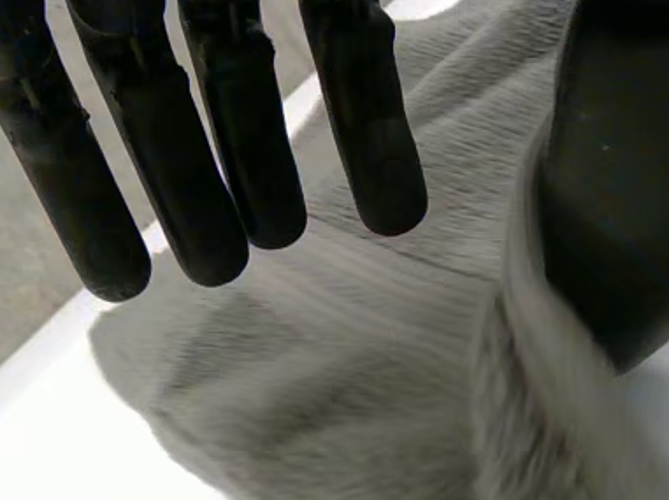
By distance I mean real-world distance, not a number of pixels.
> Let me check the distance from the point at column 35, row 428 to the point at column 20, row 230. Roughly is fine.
~22 centimeters
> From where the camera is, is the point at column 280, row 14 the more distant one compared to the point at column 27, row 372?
Yes
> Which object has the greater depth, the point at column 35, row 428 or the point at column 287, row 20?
The point at column 287, row 20
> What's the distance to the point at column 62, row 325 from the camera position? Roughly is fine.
~57 centimeters
